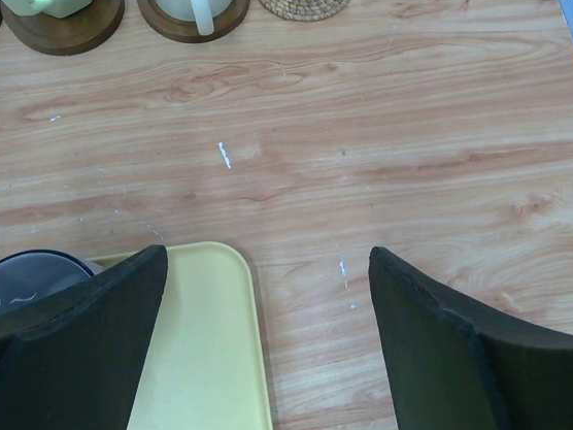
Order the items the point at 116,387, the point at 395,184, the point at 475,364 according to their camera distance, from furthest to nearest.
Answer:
the point at 395,184 > the point at 116,387 > the point at 475,364

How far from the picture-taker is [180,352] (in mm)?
316

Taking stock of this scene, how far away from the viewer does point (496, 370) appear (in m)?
0.063

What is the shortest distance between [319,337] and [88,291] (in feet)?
0.834

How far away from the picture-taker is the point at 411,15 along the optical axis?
0.405 m

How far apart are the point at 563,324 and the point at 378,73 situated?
0.278 metres

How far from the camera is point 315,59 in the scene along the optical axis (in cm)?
38.6

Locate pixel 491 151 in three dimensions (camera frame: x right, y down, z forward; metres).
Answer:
(0.193, -0.060, 0.377)

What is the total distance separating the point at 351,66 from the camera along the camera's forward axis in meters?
0.387

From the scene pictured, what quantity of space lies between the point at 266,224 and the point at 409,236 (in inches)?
4.96

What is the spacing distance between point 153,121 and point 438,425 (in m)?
0.339

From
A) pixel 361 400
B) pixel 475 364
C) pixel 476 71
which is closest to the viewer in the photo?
pixel 475 364

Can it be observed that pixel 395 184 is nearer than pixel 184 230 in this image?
No

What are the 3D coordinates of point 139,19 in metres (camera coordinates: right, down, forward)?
(-0.143, -0.191, 0.382)

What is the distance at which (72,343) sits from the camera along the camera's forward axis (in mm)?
84

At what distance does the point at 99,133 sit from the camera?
1.160 ft

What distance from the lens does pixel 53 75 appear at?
0.363 m

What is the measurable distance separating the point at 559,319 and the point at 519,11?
12.31 inches

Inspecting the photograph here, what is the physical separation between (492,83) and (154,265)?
38.8 centimetres

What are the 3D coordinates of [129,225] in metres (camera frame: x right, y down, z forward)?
(-0.133, 0.009, 0.337)

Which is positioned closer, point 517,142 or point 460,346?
point 460,346

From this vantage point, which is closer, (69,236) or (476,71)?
(69,236)

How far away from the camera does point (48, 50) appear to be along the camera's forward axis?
0.360 metres
